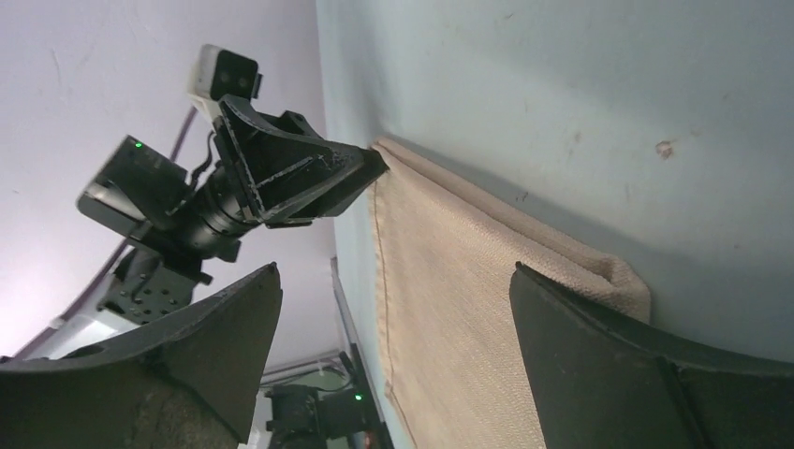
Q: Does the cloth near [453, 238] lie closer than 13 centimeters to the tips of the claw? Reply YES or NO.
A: YES
